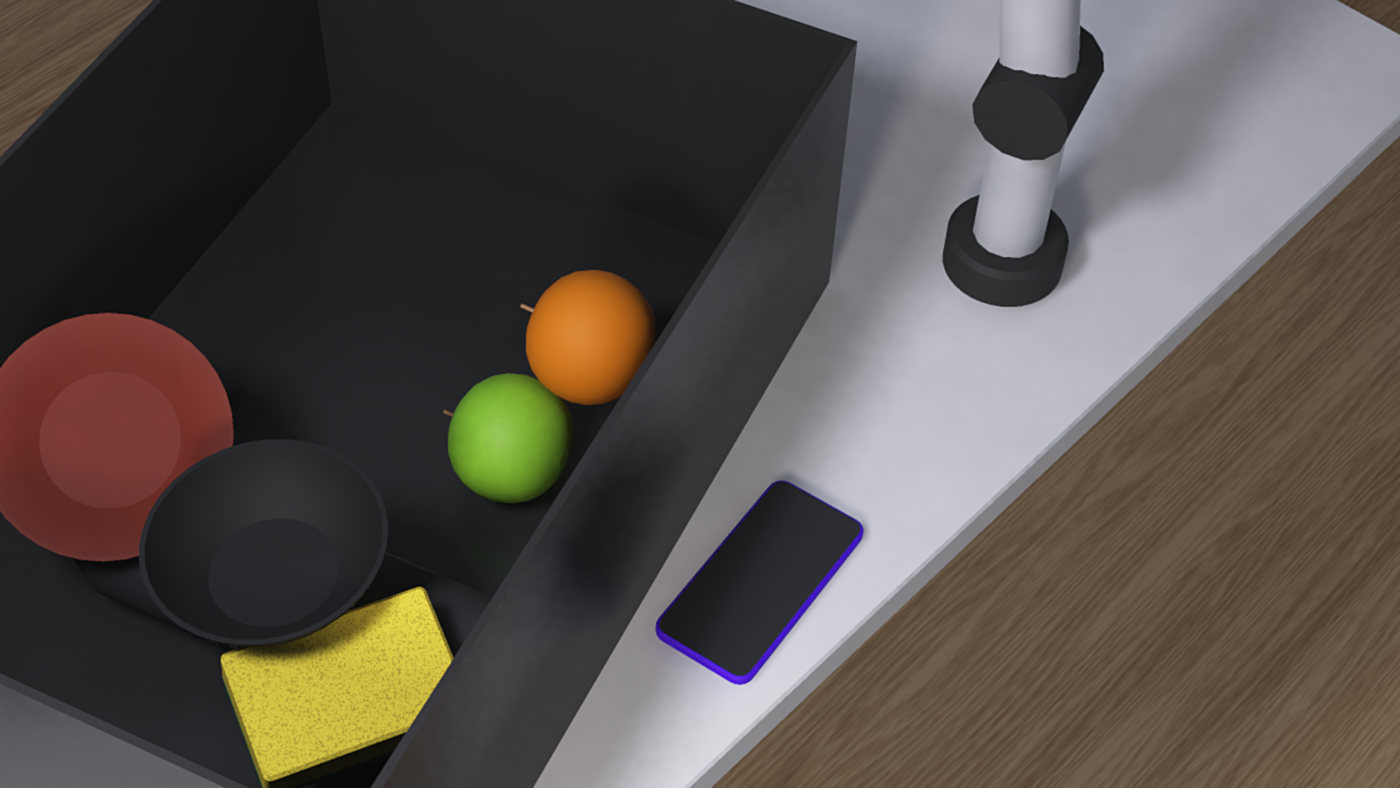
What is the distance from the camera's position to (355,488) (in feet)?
3.836

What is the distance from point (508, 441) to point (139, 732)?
0.272 m

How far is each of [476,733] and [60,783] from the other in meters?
0.208

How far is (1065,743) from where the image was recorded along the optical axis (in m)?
2.283

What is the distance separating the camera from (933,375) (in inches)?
56.10

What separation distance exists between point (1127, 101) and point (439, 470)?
605 mm

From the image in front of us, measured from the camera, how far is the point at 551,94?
1454 mm

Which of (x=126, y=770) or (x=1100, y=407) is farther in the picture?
(x=1100, y=407)

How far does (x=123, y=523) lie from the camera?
121.5 cm

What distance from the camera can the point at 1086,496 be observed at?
8.173ft

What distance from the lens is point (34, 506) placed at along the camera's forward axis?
1.207 meters

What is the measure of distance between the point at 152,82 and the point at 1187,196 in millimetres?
725

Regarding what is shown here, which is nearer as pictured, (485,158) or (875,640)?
(485,158)

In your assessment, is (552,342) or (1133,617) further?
(1133,617)

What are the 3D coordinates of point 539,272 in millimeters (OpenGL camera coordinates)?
(-110, 84, -1468)

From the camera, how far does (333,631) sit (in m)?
1.138

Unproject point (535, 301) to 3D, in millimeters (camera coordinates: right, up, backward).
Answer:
(-112, 63, -1451)
